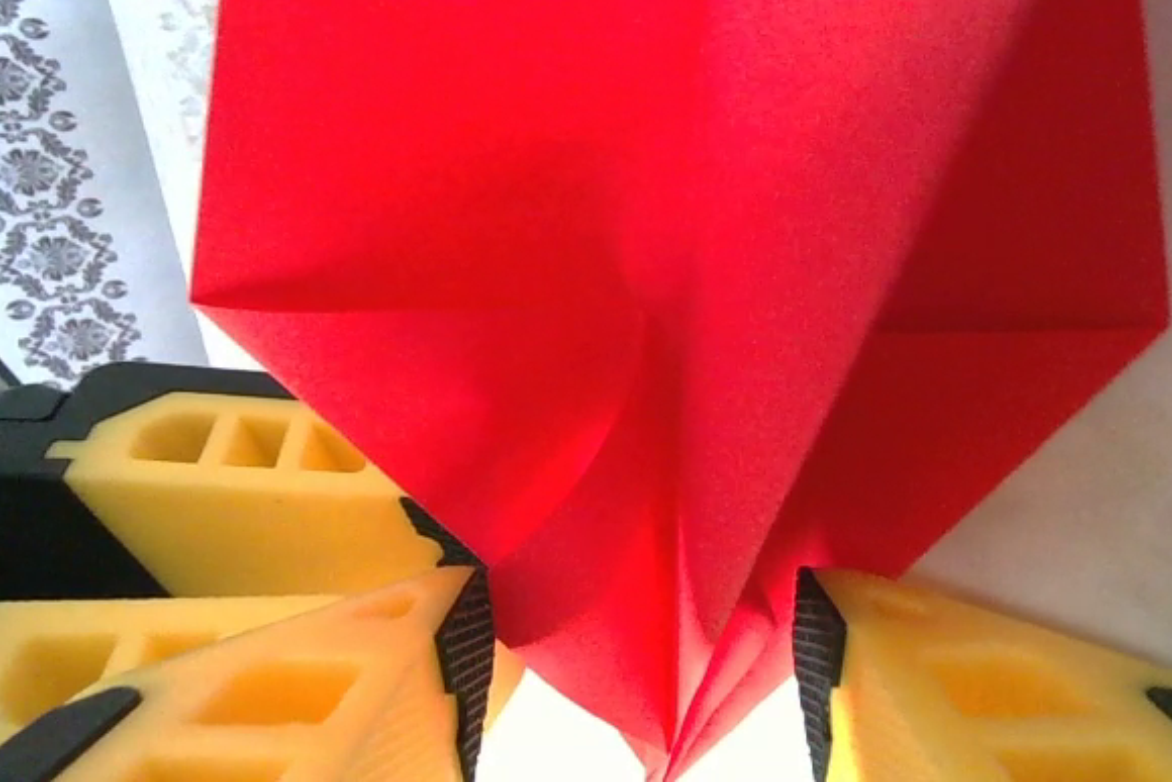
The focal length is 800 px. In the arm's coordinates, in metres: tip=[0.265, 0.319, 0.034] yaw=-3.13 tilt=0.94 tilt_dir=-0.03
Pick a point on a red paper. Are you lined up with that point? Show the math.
Red paper: at (681, 174)
Going straight down, the gripper lands at: (670, 591)
Offset right in the picture ~ 0.001 m
Offset up in the picture ~ 0.050 m
Picture right, in the arm's axes = (cos(yaw), sin(yaw)) = (cos(-3.13), sin(-3.13)) = (-1.000, -0.012)
Picture up, in the arm's axes = (-sin(yaw), cos(yaw)) = (0.012, -1.000)
Move = offset right * picture right + offset up * picture up = 0.001 * (-1.000, -0.012) + 0.050 * (0.012, -1.000) = (0.000, -0.050) m
New position = tip + move = (0.265, 0.319) + (0.000, -0.050) = (0.265, 0.269) m
Distance to move = sqrt(0.000**2 + (-0.050)**2) = 0.050 m
Lined up (within 0.02 m)? 0.050 >= 0.02, so no
